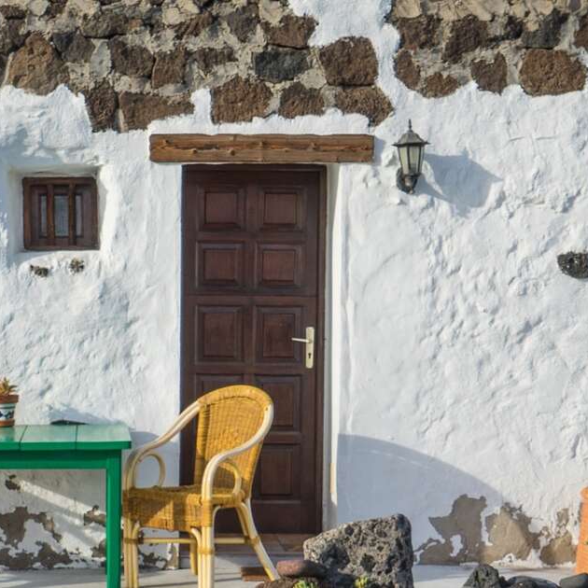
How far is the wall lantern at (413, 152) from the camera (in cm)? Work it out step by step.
Opposite edges: (411, 123), (398, 187)
Real size ~ 30.7 cm
Size in the image = sqrt((411 - 398)**2 + (187 - 123)**2) = 65 px
Focal length ~ 1150 px
Depth = focal length * real size / size in the image = 1150 * 30.7 / 65 = 543.2 cm
